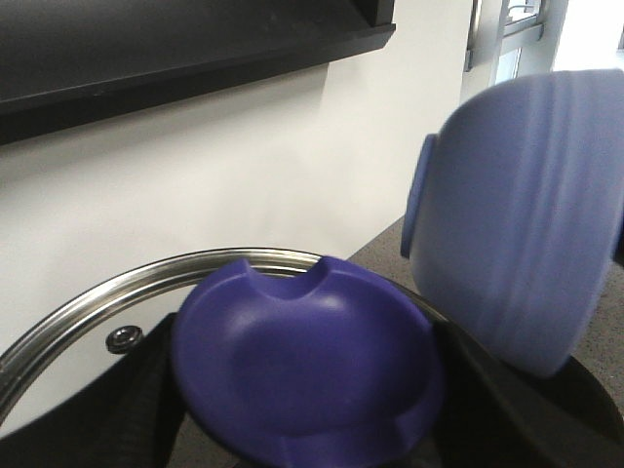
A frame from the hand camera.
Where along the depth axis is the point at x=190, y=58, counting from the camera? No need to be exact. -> 31 centimeters
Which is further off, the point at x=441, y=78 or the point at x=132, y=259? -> the point at x=441, y=78
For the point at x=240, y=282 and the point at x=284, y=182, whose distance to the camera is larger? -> the point at x=284, y=182
